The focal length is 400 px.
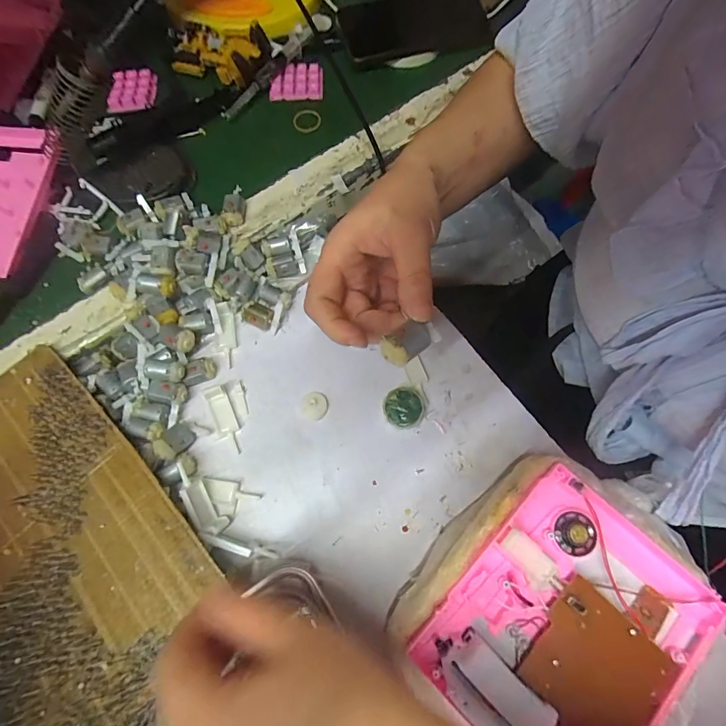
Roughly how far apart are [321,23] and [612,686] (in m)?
0.685

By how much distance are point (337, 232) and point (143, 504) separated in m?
0.232

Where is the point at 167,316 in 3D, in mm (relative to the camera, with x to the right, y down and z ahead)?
(-167, -40, 342)

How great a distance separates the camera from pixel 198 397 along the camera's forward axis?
343mm

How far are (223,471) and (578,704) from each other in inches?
11.24

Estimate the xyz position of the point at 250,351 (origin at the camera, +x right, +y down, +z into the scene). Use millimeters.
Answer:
(-101, -10, 360)

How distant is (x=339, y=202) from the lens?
16.35 inches

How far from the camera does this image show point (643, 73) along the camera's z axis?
213 mm

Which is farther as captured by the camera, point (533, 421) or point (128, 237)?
point (128, 237)

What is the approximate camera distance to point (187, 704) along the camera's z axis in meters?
0.153

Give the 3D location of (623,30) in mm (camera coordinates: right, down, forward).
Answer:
(149, -190, 228)

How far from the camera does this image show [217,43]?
46.3 cm

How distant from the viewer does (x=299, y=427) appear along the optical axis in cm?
33.9

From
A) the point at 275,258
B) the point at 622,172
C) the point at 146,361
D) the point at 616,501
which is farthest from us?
the point at 275,258

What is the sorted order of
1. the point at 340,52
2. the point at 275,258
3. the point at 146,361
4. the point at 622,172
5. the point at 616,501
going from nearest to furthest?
the point at 622,172, the point at 616,501, the point at 146,361, the point at 275,258, the point at 340,52

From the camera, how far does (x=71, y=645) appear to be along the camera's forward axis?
0.829ft

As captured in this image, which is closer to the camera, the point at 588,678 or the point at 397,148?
the point at 588,678

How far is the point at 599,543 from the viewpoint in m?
0.274

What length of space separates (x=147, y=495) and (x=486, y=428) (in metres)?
0.267

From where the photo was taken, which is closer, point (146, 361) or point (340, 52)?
point (146, 361)

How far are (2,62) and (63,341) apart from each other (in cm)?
32.6

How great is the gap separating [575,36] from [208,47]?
40.3 cm

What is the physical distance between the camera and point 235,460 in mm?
329
